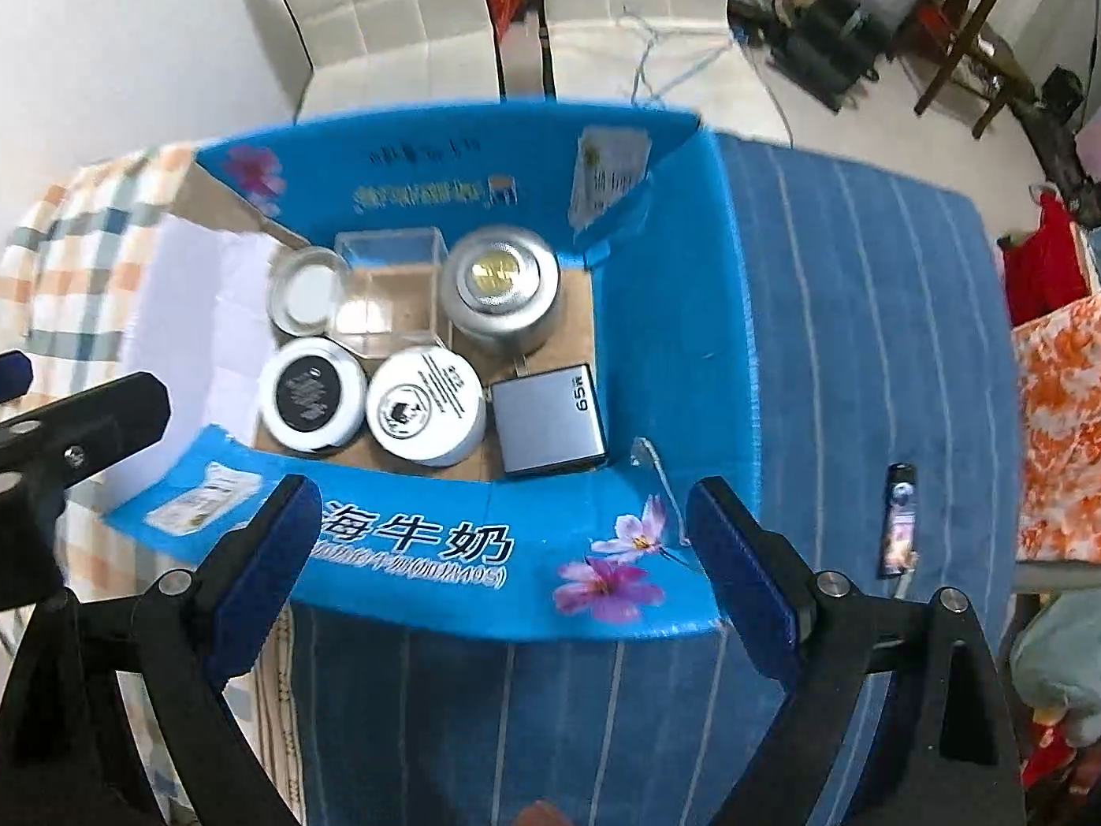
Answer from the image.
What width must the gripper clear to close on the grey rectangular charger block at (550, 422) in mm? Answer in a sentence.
Width-wise, the grey rectangular charger block at (550, 422) comes in at 56 mm.
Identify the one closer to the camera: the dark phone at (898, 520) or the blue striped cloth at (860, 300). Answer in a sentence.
In the depth comparison of the dark phone at (898, 520) and the blue striped cloth at (860, 300), the closer one is the dark phone.
